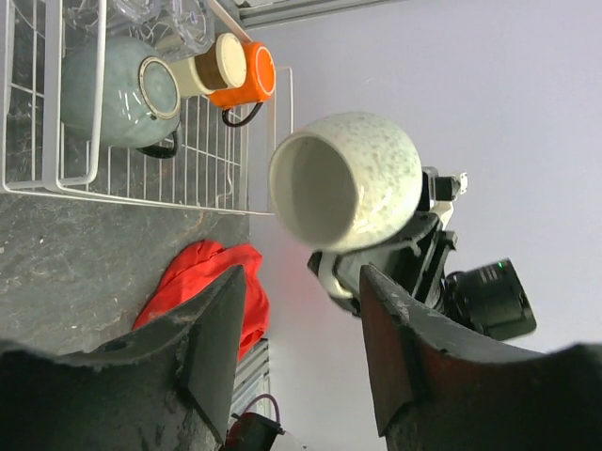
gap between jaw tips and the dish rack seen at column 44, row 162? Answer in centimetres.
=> Estimated at 22.5 cm.
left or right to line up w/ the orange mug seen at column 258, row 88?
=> Left, as far as I can tell.
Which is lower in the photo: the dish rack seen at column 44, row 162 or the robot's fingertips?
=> The robot's fingertips are lower in the photo.
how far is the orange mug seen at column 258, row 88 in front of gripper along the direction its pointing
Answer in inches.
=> About 16.2 in, forward only.
